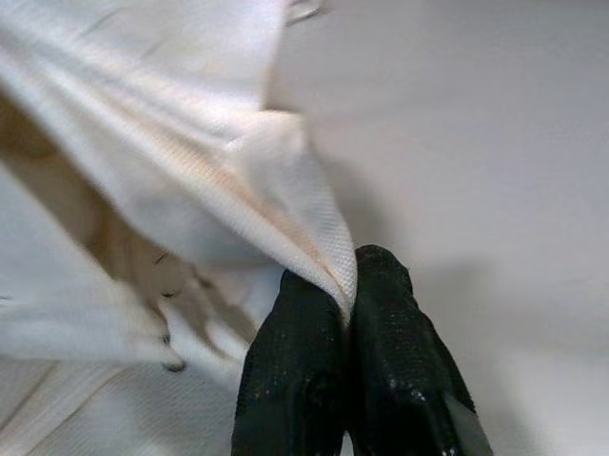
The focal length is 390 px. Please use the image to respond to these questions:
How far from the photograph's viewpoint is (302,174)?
77 mm

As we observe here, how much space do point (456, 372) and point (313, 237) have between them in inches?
1.37

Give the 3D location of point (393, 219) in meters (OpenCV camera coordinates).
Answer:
(0.047, -0.002, 0.203)

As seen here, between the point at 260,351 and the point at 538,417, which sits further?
the point at 538,417

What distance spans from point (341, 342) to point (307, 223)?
0.081 ft

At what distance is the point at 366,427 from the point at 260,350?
2.1 cm

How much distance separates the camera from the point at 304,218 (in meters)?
0.077

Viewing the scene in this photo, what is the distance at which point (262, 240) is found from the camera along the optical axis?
2.99 inches

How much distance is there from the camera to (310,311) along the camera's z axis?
0.066m

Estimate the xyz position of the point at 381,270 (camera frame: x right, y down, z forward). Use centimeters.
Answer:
(1.5, 0.9, 7.4)

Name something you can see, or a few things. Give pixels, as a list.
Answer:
- garment (191, 142)

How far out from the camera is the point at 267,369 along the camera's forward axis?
61mm

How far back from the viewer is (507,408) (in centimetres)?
12.7

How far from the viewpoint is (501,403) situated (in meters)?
0.128

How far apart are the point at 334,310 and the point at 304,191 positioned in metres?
0.024

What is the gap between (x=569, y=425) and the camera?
0.122m

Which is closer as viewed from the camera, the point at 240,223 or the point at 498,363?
the point at 240,223

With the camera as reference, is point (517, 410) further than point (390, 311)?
Yes
